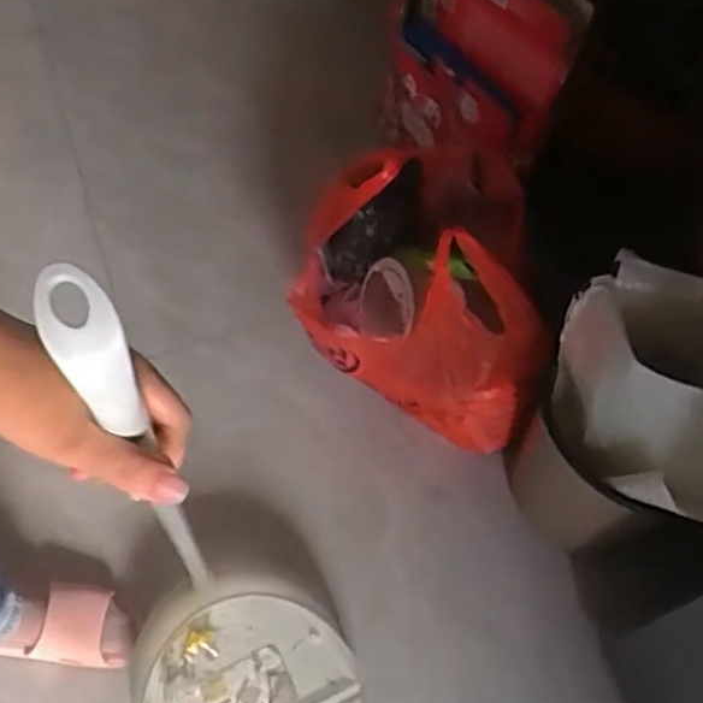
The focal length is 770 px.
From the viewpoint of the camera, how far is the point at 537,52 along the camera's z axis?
3.501ft

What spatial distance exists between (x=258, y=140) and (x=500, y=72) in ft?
1.728

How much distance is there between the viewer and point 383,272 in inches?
38.86

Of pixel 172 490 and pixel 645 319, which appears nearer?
pixel 172 490

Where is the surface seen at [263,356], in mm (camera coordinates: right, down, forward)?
(-135, 8, 1177)

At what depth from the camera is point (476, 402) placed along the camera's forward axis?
103.3 centimetres

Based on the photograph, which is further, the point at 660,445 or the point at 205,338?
the point at 205,338

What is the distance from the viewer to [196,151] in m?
1.475

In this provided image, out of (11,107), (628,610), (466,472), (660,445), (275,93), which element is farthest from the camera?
(275,93)

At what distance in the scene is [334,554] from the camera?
1.064 meters

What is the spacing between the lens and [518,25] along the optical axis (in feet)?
3.490

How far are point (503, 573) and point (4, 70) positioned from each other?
1.393m

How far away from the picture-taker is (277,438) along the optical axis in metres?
1.127

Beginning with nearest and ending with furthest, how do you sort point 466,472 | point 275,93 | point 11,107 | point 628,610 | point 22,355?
point 22,355
point 628,610
point 466,472
point 11,107
point 275,93

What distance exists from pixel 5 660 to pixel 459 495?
2.029 ft

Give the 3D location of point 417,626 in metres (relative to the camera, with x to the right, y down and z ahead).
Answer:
(0.086, 0.362, 1.007)

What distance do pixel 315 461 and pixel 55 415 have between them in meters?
0.794

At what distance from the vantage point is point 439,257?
84.7cm

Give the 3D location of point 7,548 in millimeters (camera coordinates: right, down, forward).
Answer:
(-464, 265, 1040)

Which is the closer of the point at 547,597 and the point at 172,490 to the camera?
the point at 172,490

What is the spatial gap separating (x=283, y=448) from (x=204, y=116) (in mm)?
764

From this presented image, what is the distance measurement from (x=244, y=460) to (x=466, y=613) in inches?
14.72

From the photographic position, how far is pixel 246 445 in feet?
3.683
